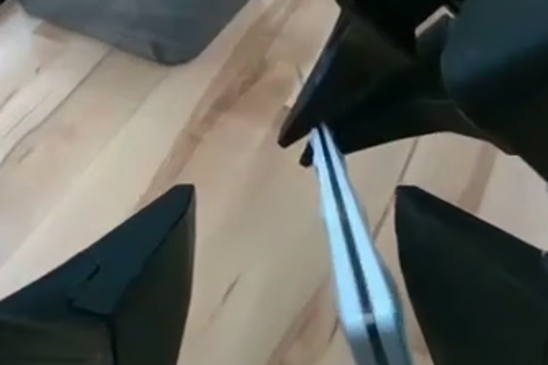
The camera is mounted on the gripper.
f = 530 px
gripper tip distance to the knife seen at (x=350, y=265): 1.8 centimetres
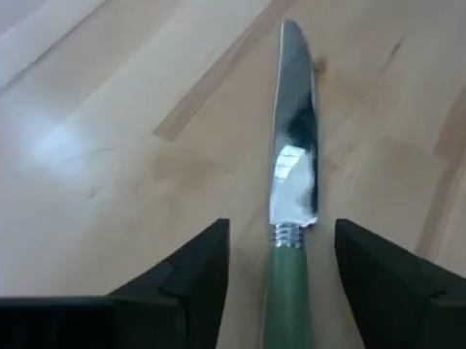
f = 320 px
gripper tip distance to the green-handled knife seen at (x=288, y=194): 1.3 centimetres
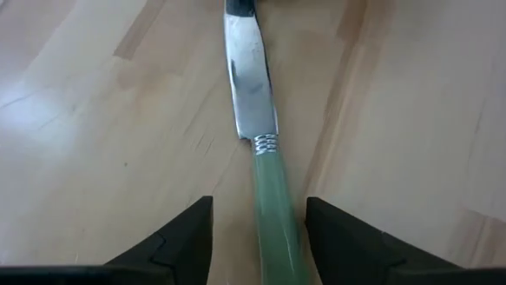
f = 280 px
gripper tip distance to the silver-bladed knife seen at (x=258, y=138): 3.1 centimetres
